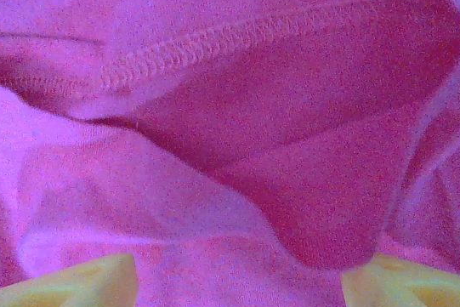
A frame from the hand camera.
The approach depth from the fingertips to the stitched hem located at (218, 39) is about 4 centimeters.
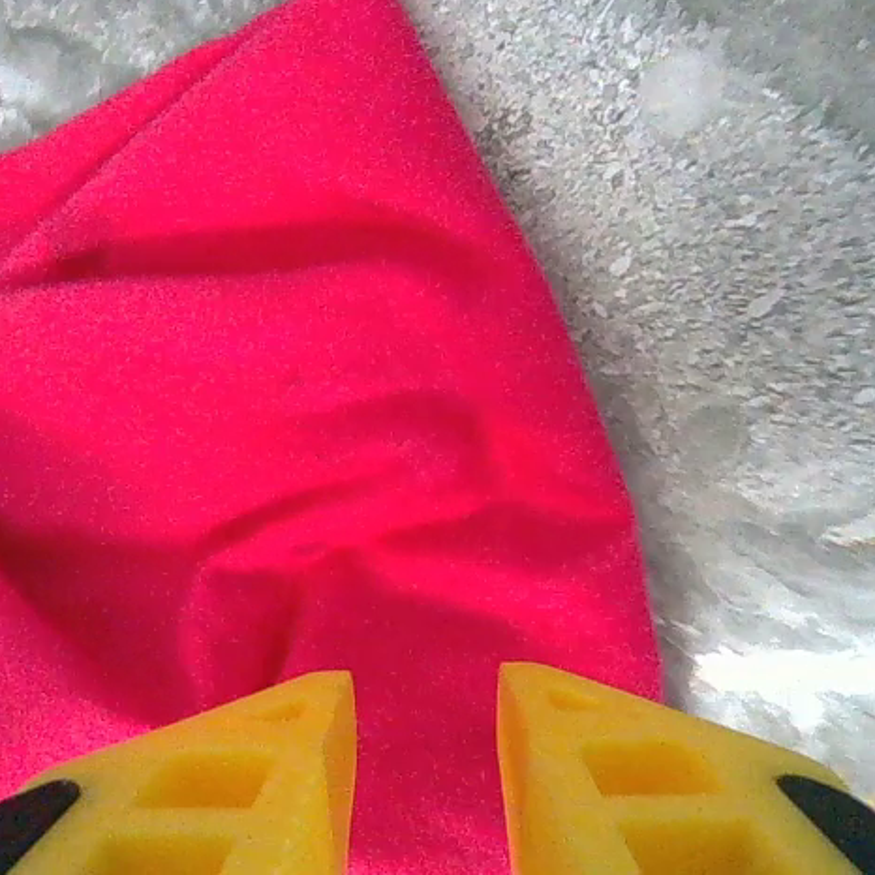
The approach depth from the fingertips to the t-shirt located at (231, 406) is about 5 centimeters.
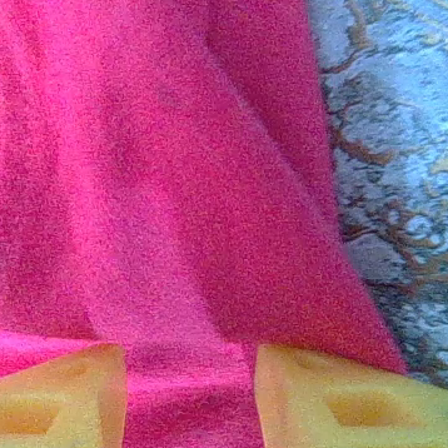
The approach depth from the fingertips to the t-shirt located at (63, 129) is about 2 centimeters.
